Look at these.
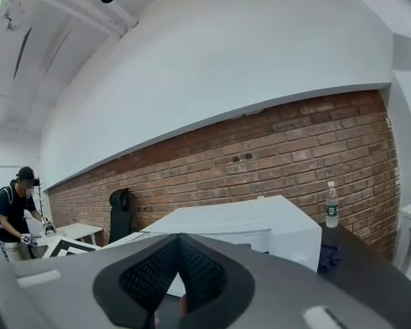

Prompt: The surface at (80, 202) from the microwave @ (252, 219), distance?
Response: about 210.8 centimeters

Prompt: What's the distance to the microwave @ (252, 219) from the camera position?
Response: about 34.1 centimeters

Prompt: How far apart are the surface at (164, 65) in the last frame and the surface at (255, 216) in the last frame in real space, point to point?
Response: about 100.6 centimeters

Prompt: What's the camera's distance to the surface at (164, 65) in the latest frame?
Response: about 76.4 centimeters

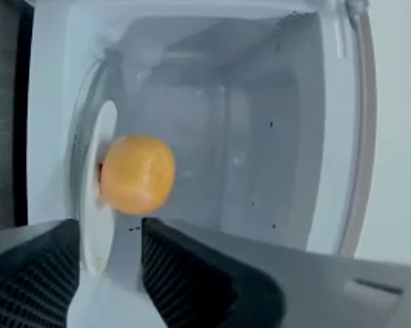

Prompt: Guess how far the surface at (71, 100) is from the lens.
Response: about 14.1 centimeters

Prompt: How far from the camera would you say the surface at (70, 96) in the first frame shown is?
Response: about 129.0 centimeters

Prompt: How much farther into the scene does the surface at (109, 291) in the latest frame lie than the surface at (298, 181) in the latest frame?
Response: about 3.4 centimeters

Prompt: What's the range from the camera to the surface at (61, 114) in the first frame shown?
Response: about 136.6 centimeters

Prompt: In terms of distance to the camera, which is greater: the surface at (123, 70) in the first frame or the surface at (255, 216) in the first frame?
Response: the surface at (123, 70) in the first frame

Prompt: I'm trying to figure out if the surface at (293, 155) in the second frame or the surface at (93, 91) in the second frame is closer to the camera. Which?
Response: the surface at (93, 91) in the second frame

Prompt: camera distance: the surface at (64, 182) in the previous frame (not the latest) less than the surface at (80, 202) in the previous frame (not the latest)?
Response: no

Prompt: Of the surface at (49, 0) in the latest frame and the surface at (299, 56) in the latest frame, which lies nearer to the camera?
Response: the surface at (49, 0) in the latest frame

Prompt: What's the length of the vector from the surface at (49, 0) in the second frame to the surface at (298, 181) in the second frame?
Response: about 24.0 centimeters

